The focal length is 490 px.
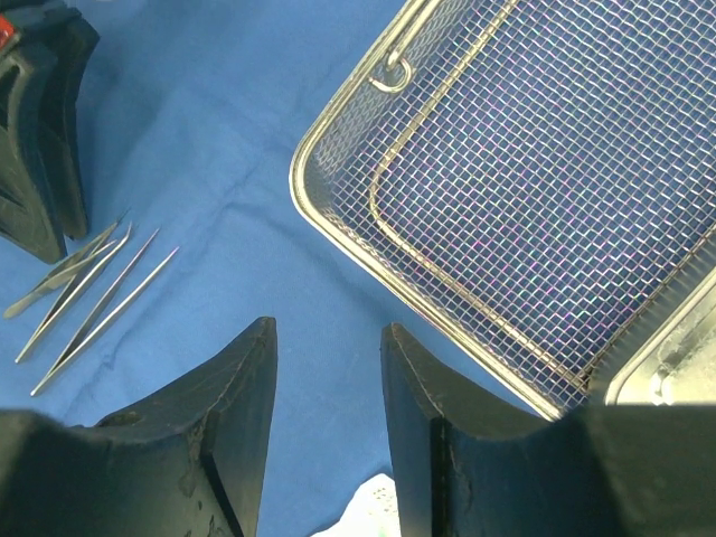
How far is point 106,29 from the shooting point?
0.961ft

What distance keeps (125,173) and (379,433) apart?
0.217 metres

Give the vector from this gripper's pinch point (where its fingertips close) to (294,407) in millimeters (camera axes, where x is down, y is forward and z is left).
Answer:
(61, 129, 27)

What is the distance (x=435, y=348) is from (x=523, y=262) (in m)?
0.066

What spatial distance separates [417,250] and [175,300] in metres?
0.147

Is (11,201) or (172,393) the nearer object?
(172,393)

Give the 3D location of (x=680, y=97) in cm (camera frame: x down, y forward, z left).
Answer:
(-8.7, 25.3, -16.5)

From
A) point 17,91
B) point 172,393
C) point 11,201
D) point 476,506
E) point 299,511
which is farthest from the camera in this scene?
point 299,511

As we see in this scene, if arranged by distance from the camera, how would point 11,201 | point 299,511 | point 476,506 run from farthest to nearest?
point 299,511, point 11,201, point 476,506

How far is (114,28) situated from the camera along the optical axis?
0.292 m

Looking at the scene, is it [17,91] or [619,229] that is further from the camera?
[619,229]

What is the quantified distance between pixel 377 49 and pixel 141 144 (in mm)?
164

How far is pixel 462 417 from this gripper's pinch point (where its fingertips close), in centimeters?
7.8

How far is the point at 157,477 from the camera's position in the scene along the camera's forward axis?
0.162 ft

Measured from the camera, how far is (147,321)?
0.946 ft

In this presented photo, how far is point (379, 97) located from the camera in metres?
0.241

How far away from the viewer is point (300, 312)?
278 millimetres

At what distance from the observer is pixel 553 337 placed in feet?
0.856

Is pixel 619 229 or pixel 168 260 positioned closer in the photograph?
pixel 619 229

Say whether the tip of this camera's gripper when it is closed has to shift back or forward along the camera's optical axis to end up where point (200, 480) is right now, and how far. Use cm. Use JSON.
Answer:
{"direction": "back", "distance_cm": 8.5}

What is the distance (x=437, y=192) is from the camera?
0.880 feet

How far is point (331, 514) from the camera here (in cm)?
27.4

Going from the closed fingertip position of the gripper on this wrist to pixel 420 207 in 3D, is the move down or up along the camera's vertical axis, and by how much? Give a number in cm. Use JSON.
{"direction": "up", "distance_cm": 5.3}

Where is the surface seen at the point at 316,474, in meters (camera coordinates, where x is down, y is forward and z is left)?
(0.119, 0.276, 0.024)

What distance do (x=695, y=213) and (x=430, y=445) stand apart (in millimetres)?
248

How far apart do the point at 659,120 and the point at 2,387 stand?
0.416 meters

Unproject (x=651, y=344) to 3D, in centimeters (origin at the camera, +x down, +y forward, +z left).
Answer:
(3.2, 21.1, -12.5)
